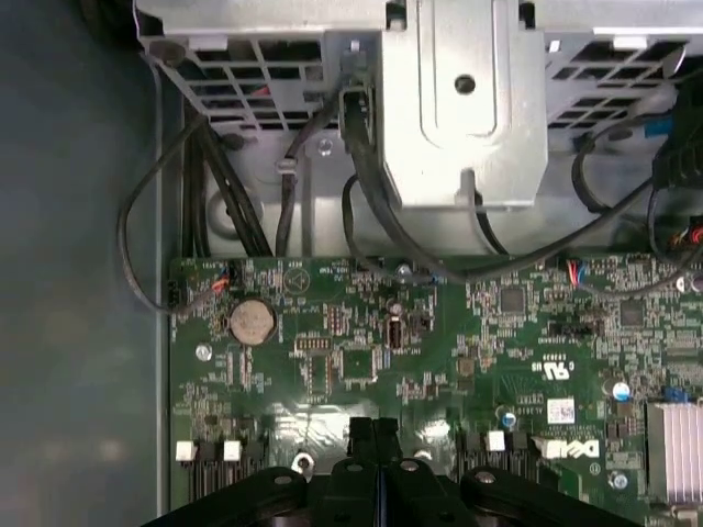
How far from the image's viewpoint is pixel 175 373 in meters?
0.204

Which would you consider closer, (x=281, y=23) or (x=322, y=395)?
(x=281, y=23)

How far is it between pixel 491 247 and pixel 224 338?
0.138 m

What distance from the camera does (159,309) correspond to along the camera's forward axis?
18.0cm

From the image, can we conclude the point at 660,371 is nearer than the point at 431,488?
No

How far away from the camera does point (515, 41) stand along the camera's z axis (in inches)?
5.01

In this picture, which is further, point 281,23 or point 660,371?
point 660,371

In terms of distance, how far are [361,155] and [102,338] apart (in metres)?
0.110

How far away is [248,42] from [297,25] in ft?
0.055

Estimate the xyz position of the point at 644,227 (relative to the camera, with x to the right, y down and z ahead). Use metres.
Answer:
(0.140, -0.019, 0.205)

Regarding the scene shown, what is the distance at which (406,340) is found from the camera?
0.205 meters

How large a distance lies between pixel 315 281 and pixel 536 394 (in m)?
0.117

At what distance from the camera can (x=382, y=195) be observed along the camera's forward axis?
5.43 inches

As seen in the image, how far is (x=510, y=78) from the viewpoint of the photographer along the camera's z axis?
127 mm

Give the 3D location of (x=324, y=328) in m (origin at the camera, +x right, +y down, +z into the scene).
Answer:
(-0.011, 0.028, 0.205)

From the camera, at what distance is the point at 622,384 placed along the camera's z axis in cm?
19.7

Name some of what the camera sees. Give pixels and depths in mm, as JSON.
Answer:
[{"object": "perforated silver metal drive cage", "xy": [461, 98], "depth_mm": 126}, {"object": "round silver coin battery", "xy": [250, 320], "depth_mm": 199}]

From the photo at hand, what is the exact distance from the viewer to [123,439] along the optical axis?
167mm
